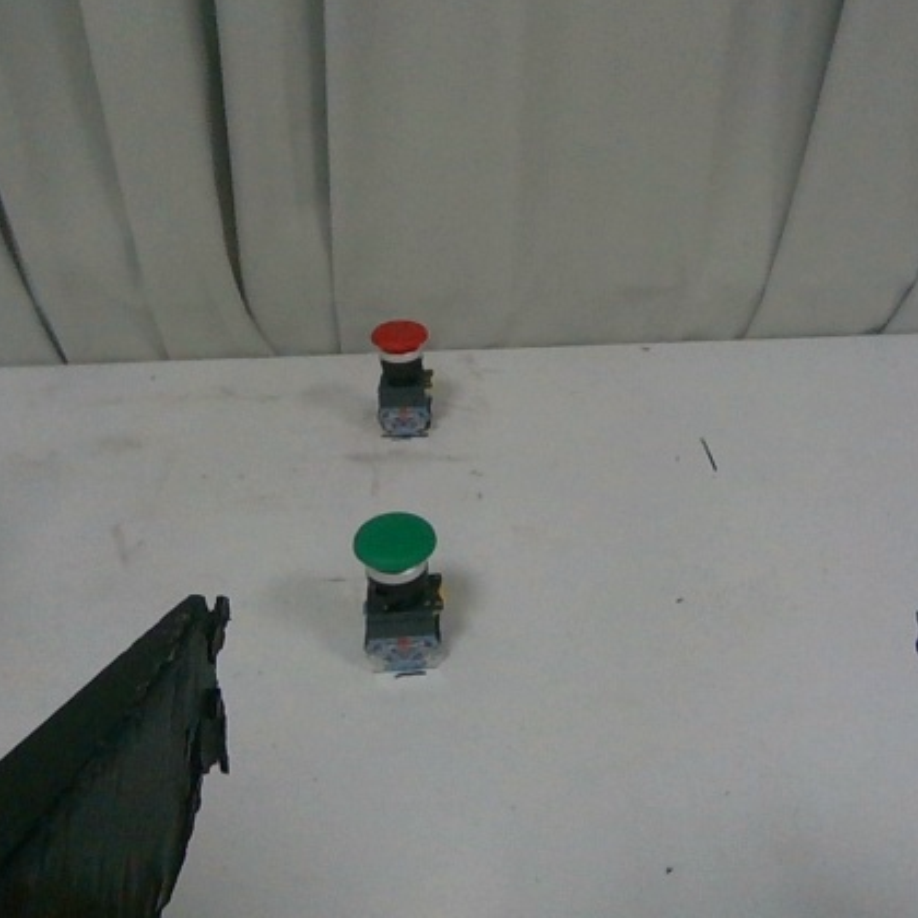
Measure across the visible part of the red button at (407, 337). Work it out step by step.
True size ≈ 3.7 cm
Opposite edges: (372, 337), (427, 337)
Size in the image = 427 − 372 = 55 px
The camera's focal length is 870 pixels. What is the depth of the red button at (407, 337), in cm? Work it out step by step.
Distance = focal length × true size ÷ size in the image = 870 × 3.7 ÷ 55 = 58.5 cm
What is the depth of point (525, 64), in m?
0.572
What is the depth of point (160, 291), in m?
0.670
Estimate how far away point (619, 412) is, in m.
0.631
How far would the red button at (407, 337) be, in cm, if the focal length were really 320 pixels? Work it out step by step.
Distance = focal length × true size ÷ size in the image = 320 × 3.7 ÷ 55 = 21.5 cm
